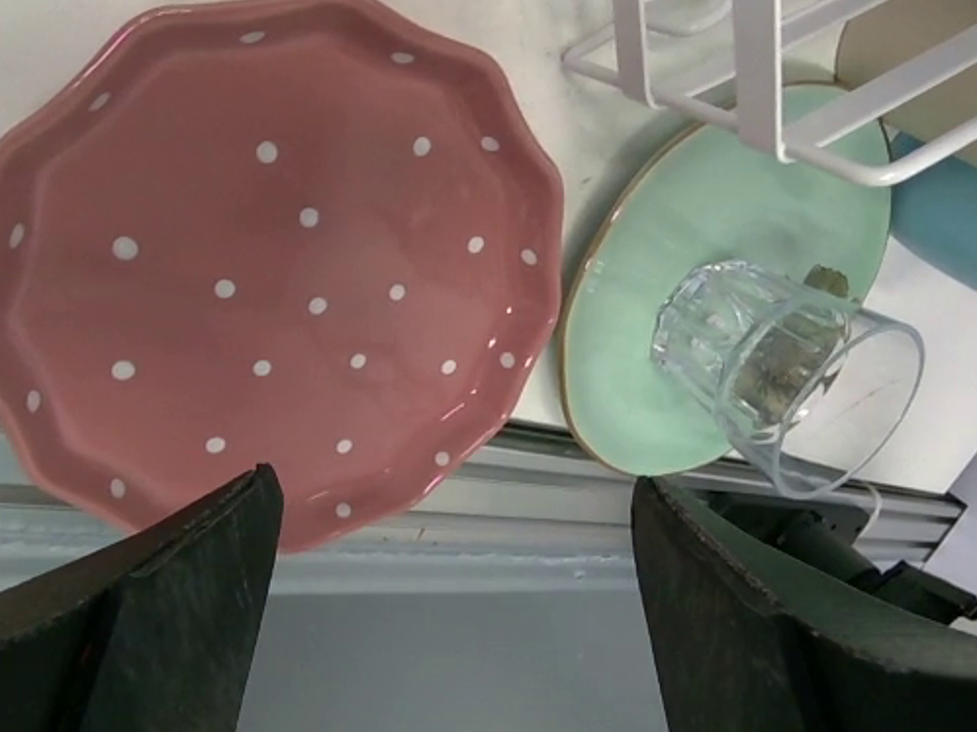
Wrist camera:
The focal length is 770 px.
Prompt: Because of the mint-green plate @ (711, 200), which side of the frame is the risky lane, left or right?
A: right B: left
Response: A

Prompt: To centre the mint-green plate @ (711, 200) by extending the frame, which side should I extend, right or left?
A: right B: left
Response: A

Prompt: Facing the lens head-on, would the pink dotted plate @ (267, 243) be off to your right or left?
A: right B: left
Response: A

